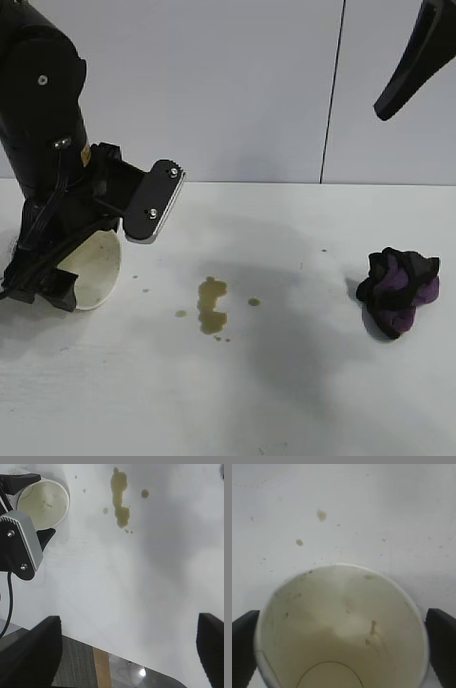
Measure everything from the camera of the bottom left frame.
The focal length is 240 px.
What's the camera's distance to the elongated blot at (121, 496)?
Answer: The depth is 35.2cm.
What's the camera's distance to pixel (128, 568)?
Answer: The depth is 37.4cm.
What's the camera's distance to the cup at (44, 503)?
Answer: The depth is 42.3cm.
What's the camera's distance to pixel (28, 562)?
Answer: The depth is 27.5cm.
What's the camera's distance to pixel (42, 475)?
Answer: The depth is 44.3cm.
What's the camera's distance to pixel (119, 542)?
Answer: The depth is 37.4cm.
